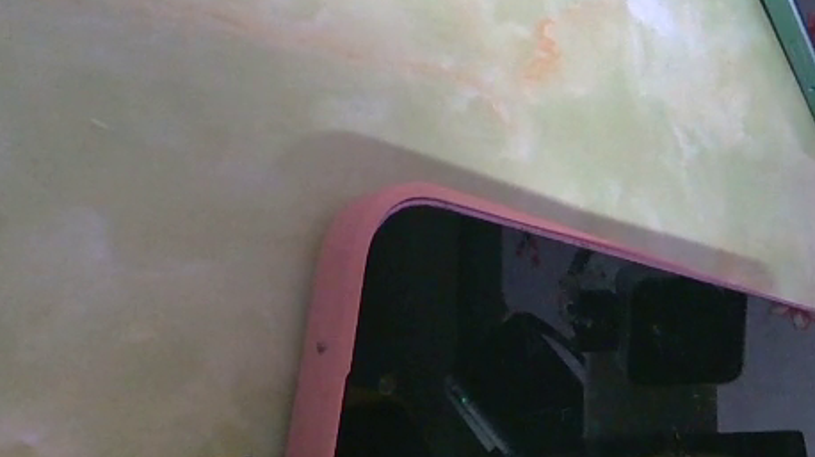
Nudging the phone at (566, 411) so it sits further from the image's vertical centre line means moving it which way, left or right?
right

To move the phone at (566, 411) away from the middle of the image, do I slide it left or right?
right

